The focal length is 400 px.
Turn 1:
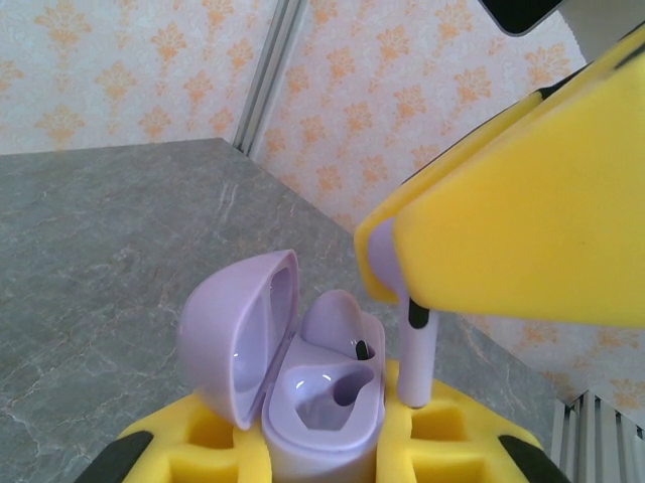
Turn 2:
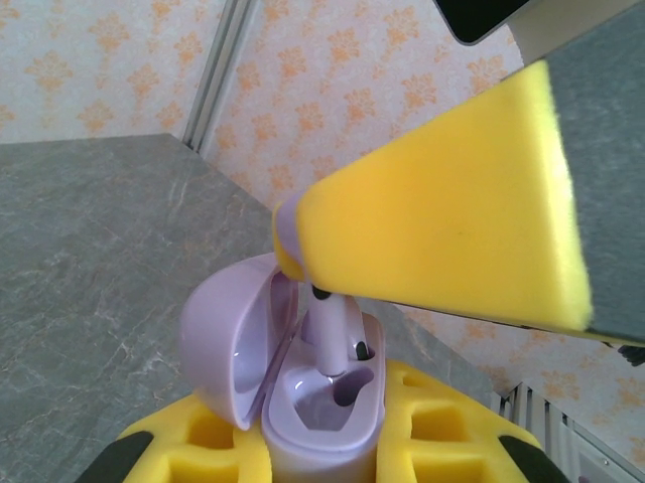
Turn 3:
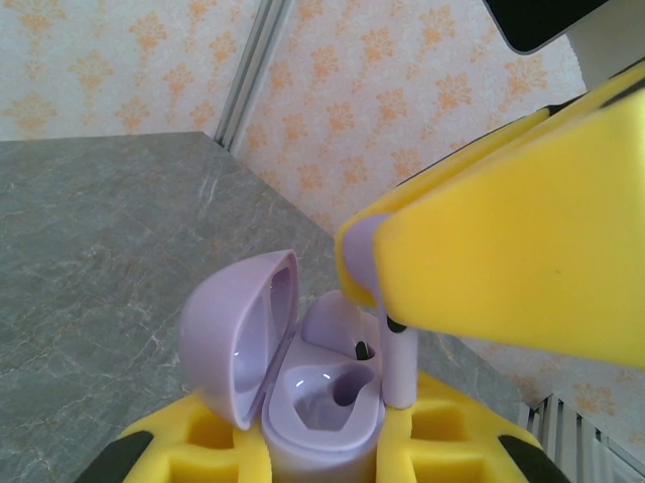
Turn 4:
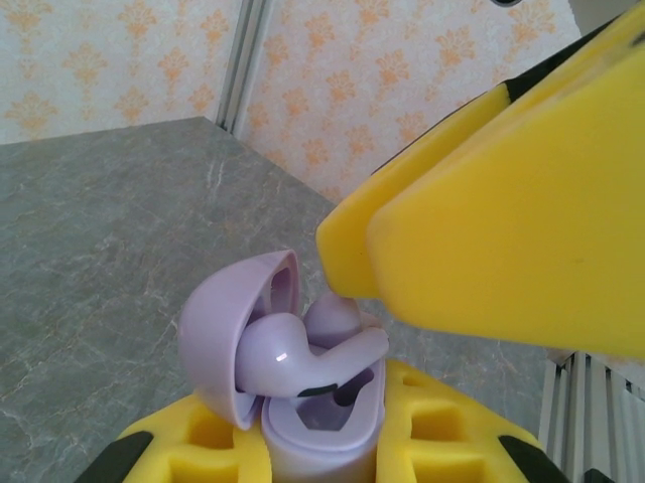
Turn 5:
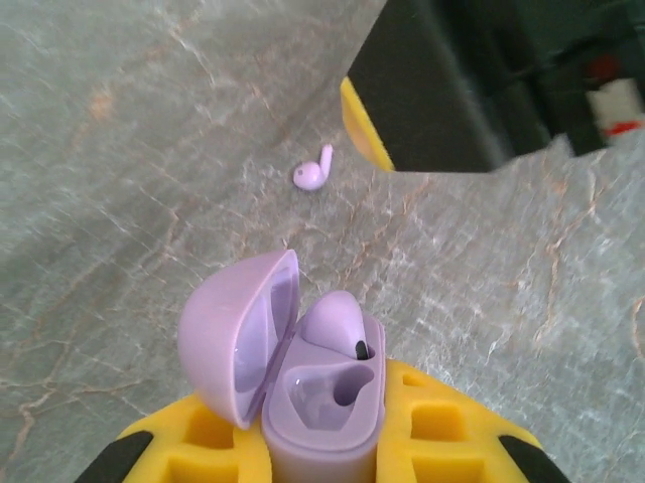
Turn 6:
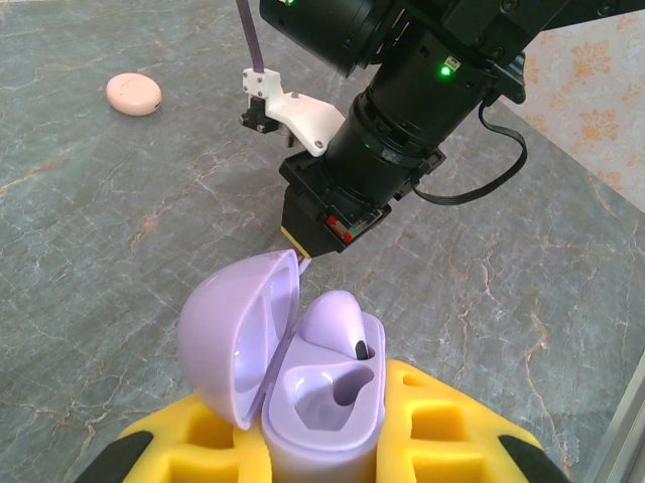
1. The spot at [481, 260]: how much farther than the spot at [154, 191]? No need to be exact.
0.06 m
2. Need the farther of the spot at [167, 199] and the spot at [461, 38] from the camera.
the spot at [167, 199]
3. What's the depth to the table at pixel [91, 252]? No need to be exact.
0.29 m
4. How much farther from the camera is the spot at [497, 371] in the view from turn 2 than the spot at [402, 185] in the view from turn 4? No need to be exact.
0.55 m
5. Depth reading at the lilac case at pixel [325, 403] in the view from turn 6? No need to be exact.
0.07 m
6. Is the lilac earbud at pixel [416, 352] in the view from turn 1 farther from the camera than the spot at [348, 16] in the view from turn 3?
no
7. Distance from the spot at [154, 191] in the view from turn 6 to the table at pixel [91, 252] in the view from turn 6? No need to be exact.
0.08 m
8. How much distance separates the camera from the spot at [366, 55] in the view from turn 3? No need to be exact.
0.63 m
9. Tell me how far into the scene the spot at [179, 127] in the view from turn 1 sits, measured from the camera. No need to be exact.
0.68 m
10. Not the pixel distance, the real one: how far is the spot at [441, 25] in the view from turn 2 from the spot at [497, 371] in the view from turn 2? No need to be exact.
0.53 m
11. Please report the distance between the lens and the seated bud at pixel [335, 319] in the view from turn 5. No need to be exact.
0.08 m
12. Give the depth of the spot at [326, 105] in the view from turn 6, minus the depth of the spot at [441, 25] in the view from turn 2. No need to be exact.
-0.26 m
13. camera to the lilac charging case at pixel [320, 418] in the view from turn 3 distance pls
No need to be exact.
0.07 m
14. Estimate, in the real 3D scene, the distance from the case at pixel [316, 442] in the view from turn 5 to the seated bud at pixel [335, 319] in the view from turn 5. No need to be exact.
0.03 m
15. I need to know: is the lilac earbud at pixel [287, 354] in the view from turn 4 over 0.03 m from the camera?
yes
